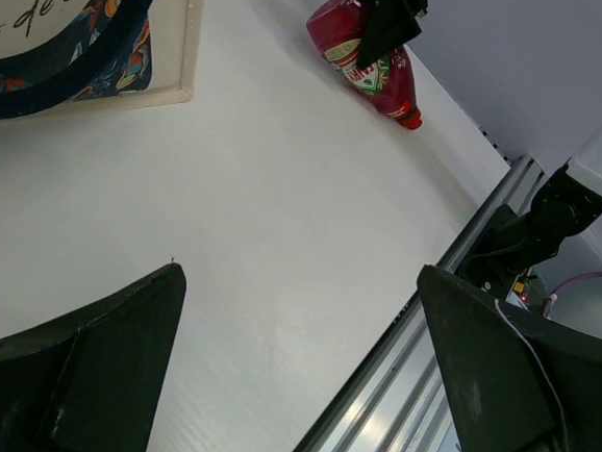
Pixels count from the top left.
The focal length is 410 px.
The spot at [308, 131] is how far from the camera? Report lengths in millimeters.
Roughly 465 mm from the viewpoint.
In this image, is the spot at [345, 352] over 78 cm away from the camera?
No.
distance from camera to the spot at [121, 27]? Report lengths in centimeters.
Around 20.8 cm.
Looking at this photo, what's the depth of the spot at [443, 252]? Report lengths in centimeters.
That's 48.8 cm.
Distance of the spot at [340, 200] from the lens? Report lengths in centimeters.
The depth is 43.9 cm.
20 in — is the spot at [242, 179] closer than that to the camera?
Yes.
